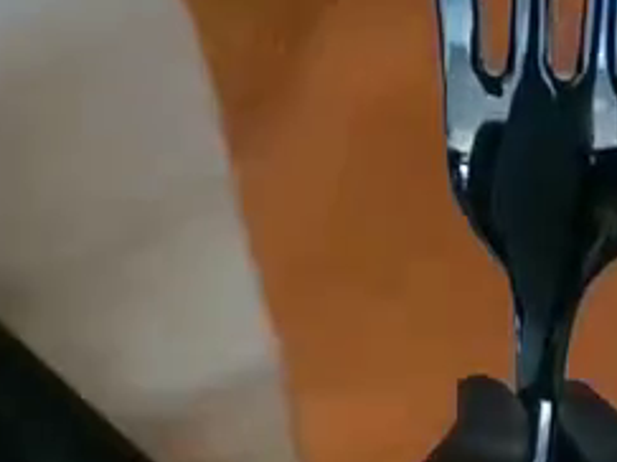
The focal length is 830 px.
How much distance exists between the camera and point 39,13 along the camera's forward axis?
0.164m

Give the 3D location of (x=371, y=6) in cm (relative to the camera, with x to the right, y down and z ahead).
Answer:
(1.2, -4.0, 15.0)

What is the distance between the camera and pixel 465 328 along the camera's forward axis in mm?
187

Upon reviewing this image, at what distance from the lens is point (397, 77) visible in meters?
0.156

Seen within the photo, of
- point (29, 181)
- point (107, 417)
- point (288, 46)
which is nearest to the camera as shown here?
point (288, 46)

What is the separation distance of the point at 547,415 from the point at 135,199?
117mm

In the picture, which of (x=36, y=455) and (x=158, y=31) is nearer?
(x=158, y=31)

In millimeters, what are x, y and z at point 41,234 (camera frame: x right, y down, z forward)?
(-57, 1, 191)

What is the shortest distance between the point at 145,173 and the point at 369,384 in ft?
0.236

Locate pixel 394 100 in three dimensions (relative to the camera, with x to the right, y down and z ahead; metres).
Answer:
(0.017, -0.025, 0.159)

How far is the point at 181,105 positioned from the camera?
6.66 inches

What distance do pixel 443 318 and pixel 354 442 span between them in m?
0.048

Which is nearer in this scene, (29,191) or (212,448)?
(29,191)

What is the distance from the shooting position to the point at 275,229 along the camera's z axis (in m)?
0.180

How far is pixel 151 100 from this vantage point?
170 millimetres

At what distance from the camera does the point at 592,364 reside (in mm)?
187

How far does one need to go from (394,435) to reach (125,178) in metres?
0.091

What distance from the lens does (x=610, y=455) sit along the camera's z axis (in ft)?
0.246

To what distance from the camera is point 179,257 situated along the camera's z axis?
0.190 m

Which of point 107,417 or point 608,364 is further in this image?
point 107,417

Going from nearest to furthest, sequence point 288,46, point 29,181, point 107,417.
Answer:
point 288,46, point 29,181, point 107,417

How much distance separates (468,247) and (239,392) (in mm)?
73

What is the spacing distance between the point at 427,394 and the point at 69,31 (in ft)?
0.366
